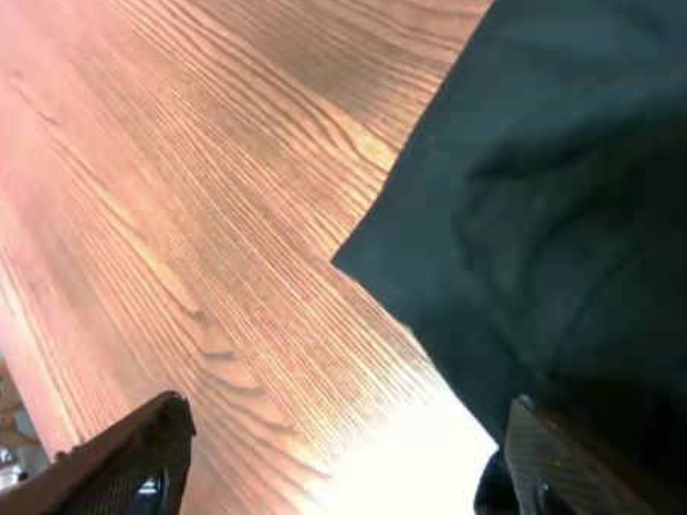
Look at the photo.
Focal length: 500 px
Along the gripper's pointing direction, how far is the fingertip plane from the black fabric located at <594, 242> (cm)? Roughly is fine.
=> 8 centimetres
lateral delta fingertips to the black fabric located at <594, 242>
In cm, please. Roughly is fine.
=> right: 8 centimetres
